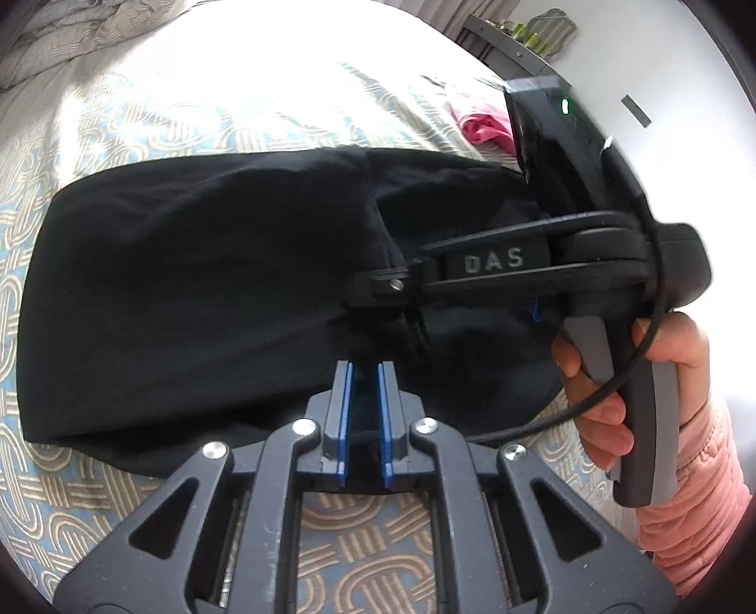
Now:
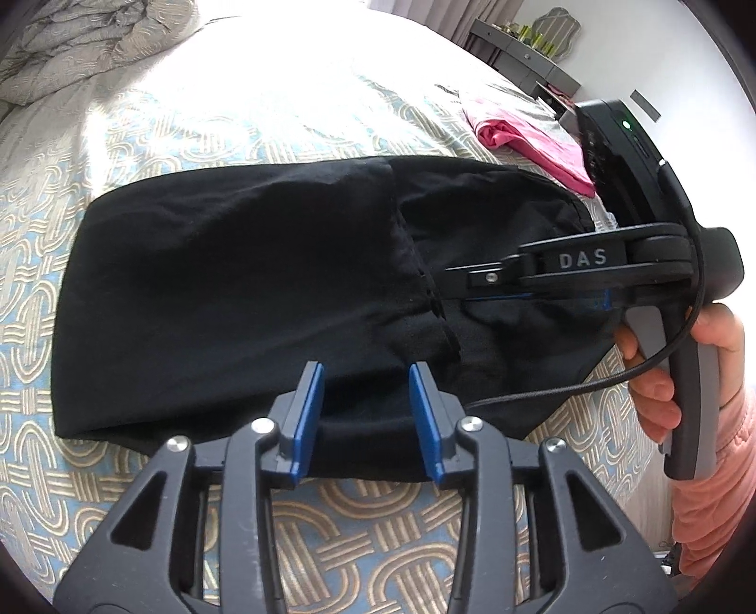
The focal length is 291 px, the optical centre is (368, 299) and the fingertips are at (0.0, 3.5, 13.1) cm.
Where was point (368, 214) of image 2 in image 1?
[340, 208]
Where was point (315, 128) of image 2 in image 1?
[290, 116]
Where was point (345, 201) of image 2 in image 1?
[314, 192]
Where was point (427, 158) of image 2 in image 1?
[406, 152]
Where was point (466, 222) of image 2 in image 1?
[445, 221]
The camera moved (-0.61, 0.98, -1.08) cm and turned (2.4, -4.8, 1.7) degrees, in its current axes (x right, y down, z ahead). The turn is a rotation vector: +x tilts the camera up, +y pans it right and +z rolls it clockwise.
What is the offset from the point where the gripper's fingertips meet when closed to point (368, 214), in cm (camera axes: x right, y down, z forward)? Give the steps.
Match in image 1: (340, 208)
Lens distortion: small
With the camera's turn undone = (340, 208) rotated by (-2.4, 4.8, -1.7) degrees = (362, 222)
Disparity in y = 222 − 214 = 8 px, too small to triangulate
Depth ≈ 17.6 cm
Right of the camera ≈ 0.0 cm
Down from the camera ≈ -5.3 cm
From the fingertips = (right, down, depth) − fingertips = (0.0, -5.3, 17.6) − (0.0, 3.5, 13.1) = (0.0, -8.8, 4.5) cm
Would closing now pinch that exact spot? no
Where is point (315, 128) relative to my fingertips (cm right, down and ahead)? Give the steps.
Match in image 1: (290, 116)
Lens distortion: too large to triangulate
Depth ≈ 24.7 cm
Right of the camera ≈ -5.1 cm
Down from the camera ≈ -16.8 cm
From the fingertips = (right, down, depth) − fingertips = (-5.1, -16.8, 24.7) − (0.0, 3.5, 13.1) = (-5.1, -20.3, 11.6) cm
Would closing now pinch that exact spot? no
